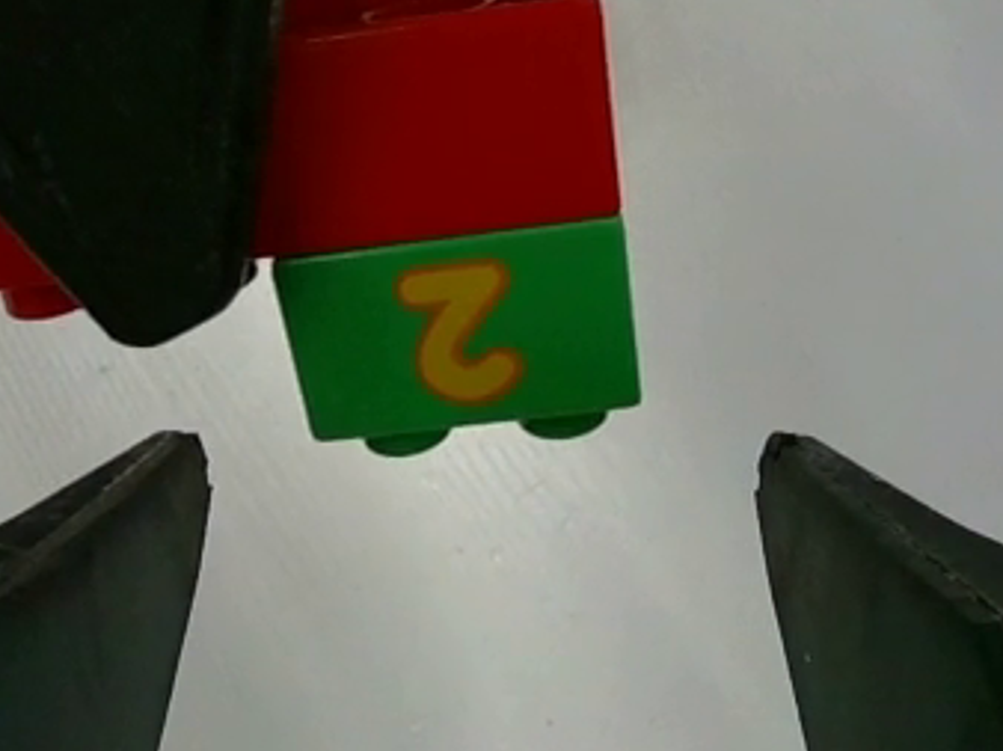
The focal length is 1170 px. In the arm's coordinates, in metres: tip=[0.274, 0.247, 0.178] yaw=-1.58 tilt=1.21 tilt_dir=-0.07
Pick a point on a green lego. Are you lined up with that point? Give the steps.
Green lego: pixel (416, 342)
Going straight down, the gripper lands at: (477, 458)
Gap right in the image ≈ -0.012 m
Gap up in the image ≈ 0.000 m
Image right, in the arm's axes = (cos(yaw), sin(yaw)) = (cos(-1.58), sin(-1.58)) = (-0.009, -1.000)
Image up, in the arm's axes = (-sin(yaw), cos(yaw)) = (1.000, -0.009)
Move = gap right × image right + gap up × image up = -0.012 × (-0.009, -1.000) + 0.000 × (1.000, -0.009) = (0.000, 0.012) m
New position = tip + move = (0.274, 0.247) + (0.000, 0.012) = (0.274, 0.259) m
Length of the move = √(0.000² + 0.012²) = 0.012 m
Lined up (within 0.02 m)? 0.012 < 0.02, so yes
